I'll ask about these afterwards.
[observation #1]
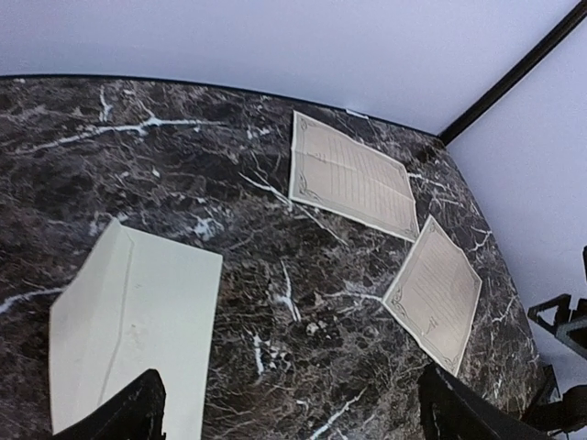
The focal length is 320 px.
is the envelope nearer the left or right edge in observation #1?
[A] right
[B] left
[B]
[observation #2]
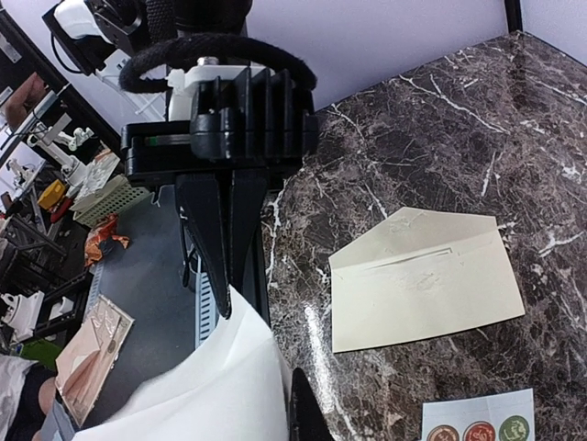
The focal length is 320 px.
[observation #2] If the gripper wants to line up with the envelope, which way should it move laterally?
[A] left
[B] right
[B]
